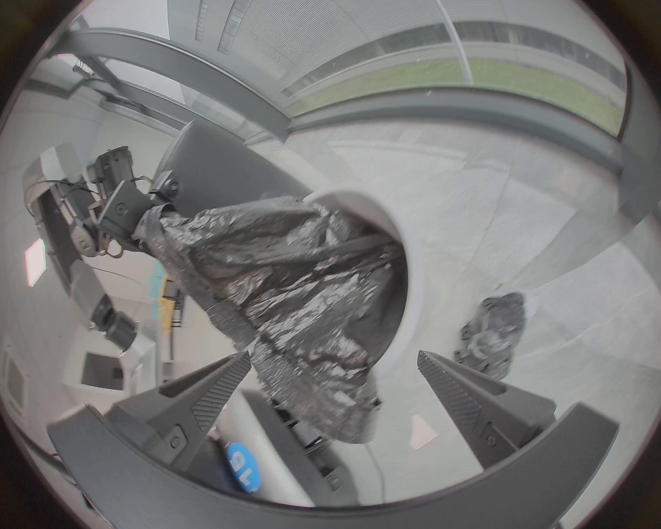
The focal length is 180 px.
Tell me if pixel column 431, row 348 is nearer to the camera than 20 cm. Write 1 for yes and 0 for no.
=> 0
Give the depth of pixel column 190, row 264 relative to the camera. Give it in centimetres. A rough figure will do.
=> 12 cm.
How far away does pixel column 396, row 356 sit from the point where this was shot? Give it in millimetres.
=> 117 mm.
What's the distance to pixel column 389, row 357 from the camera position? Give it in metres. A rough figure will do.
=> 0.12 m.
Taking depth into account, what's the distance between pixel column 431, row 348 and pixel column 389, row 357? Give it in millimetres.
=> 239 mm.
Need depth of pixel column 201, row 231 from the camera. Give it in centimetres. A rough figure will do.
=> 12 cm.
